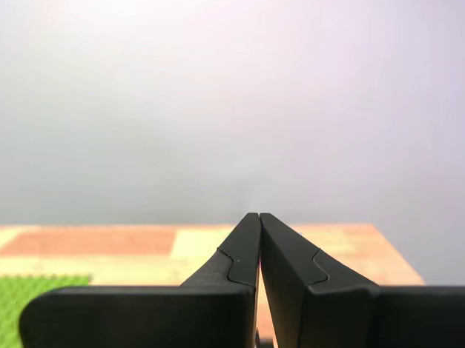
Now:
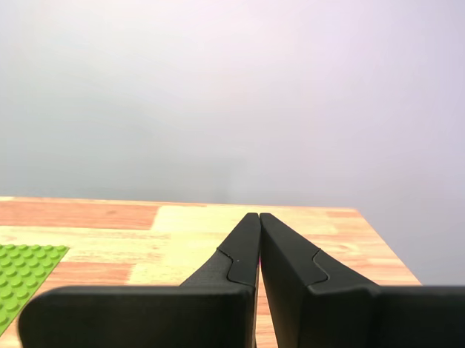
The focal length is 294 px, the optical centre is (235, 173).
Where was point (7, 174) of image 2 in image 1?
[32, 205]
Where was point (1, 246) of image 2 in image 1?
[31, 278]
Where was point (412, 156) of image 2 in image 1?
[430, 166]
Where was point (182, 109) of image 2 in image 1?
[196, 134]
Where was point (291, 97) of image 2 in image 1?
[302, 115]
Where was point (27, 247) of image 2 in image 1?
[54, 277]
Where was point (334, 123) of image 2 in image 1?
[346, 138]
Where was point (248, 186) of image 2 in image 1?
[264, 206]
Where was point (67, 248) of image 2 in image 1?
[92, 276]
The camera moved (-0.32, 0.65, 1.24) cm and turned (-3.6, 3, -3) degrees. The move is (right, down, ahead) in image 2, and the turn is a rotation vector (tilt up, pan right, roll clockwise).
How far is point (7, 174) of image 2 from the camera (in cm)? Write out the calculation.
Match in image 1: (32, 205)
Lens distortion: small
Corrected for the turn = (32, 205) rotated by (3.6, -3, 3) degrees = (8, 176)
Disparity in y = 176 − 174 = 2 px, too small to triangulate
Depth ≈ 103.7 cm
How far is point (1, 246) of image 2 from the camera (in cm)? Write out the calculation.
Match in image 1: (31, 278)
Lens distortion: small
Corrected for the turn = (31, 278) rotated by (3.6, -3, 3) degrees = (7, 250)
Disparity in x = 7 − 1 = 6 px, too small to triangulate
Depth ≈ 38.8 cm
